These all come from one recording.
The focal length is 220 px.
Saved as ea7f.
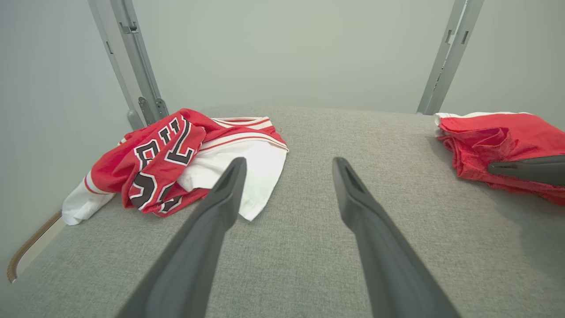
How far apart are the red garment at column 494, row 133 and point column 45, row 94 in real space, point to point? 82.4 cm
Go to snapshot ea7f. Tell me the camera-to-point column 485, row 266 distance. 18.0 cm or so.
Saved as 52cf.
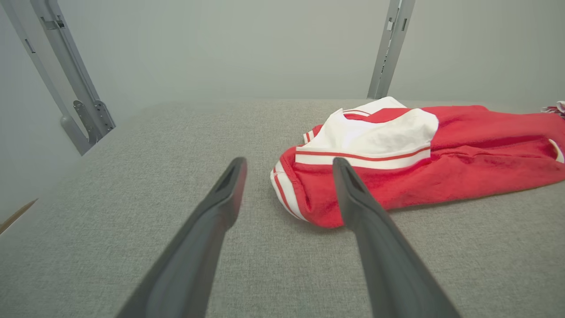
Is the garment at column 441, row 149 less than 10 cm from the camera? no
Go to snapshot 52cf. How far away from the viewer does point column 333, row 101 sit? The camera is 44.6 cm from point column 333, row 101.
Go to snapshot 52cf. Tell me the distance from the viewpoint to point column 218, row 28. 64.1 cm.
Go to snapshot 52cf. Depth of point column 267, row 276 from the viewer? That's 17.4 cm.
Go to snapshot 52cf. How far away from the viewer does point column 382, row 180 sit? Maybe 21.7 cm.
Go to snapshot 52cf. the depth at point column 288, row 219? That's 21.1 cm.
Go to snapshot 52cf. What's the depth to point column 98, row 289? About 16.4 cm from the camera.
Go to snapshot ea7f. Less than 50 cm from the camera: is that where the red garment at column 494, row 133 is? yes
